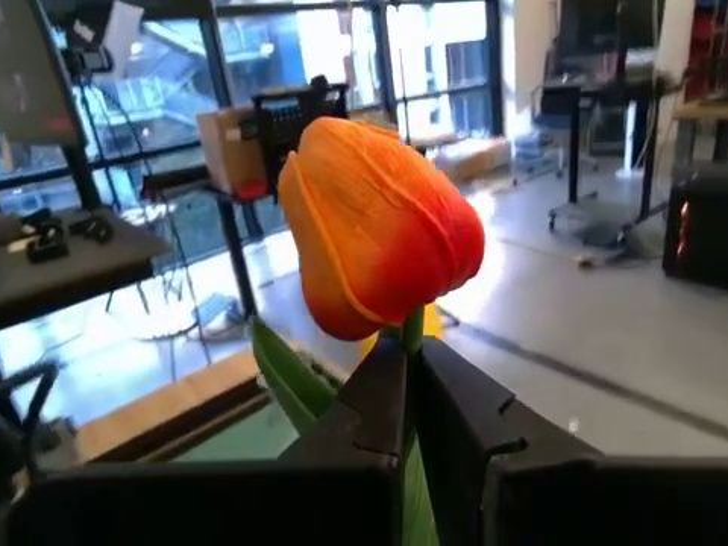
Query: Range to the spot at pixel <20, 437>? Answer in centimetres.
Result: Somewhere near 46.6 centimetres.
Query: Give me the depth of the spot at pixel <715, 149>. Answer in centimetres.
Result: I'd estimate 290.5 centimetres.
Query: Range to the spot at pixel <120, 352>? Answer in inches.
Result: 103.7 inches or so.
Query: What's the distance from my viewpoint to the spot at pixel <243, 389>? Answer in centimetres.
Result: Depth: 66.7 centimetres.
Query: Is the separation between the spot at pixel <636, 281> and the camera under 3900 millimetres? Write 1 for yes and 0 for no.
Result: 1
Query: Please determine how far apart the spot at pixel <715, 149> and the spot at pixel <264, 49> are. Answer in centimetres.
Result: Estimated: 316.4 centimetres.
